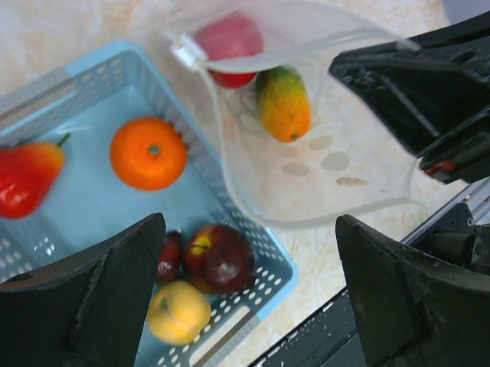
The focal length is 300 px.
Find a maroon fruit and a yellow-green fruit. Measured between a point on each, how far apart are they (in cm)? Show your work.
Maroon fruit: pixel (218, 258), depth ≈ 30.3 cm
Yellow-green fruit: pixel (283, 103), depth ≈ 33.4 cm
Difference in the image plane ≈ 17.9 cm
Depth difference = 33.4 - 30.3 = 3.1 cm
Total distance = sqrt(difference in the image plane^2 + depth difference^2) = sqrt(17.9^2 + 3.1^2) = 18.2 cm
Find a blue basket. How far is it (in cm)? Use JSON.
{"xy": [99, 69], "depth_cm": 26.7}
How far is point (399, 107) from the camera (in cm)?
17.7
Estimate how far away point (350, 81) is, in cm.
18.7
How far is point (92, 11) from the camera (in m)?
0.333
